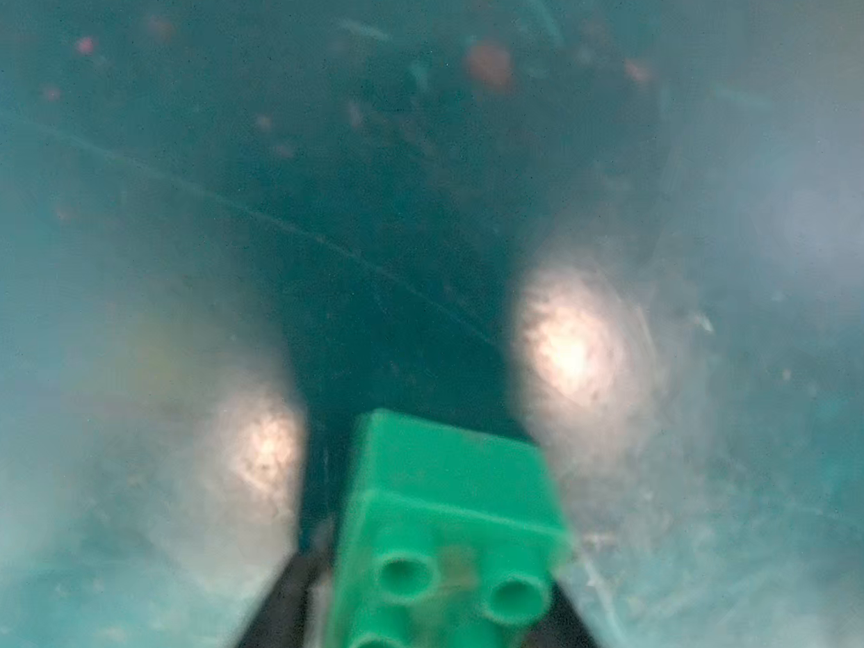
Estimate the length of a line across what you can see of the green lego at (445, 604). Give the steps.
Physical size ≈ 3.0 cm
Endpoints: (335, 582), (532, 623)
Size in the image = √((532 - 335)² + (623 - 582)²) = 201 px
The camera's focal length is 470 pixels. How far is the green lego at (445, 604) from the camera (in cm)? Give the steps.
Depth = focal length × physical size / size in the image = 470 × 3.0 / 201 = 7.0 cm
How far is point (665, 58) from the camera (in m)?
0.062
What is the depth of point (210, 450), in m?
0.086
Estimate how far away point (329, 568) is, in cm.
8.7
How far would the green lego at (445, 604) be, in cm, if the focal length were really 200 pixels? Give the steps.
Depth = focal length × physical size / size in the image = 200 × 3.0 / 201 = 3.0 cm
